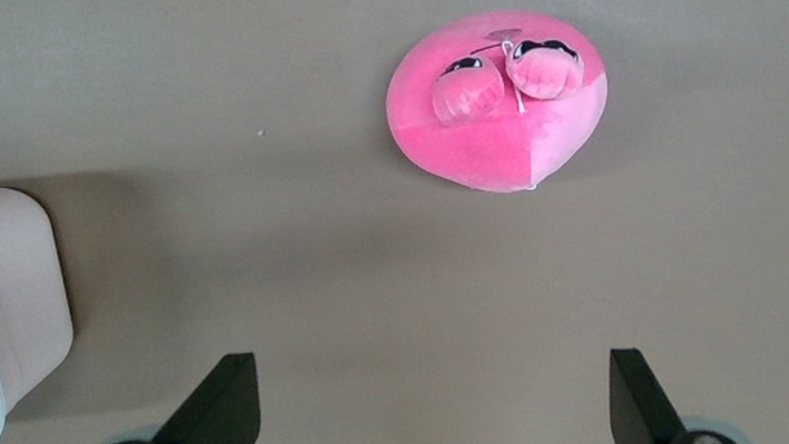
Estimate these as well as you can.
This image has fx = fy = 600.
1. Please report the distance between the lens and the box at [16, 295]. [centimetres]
52.6
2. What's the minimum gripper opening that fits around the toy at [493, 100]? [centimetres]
16.3
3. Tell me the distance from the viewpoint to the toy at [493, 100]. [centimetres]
40.2
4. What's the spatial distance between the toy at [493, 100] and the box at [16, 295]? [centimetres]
46.9
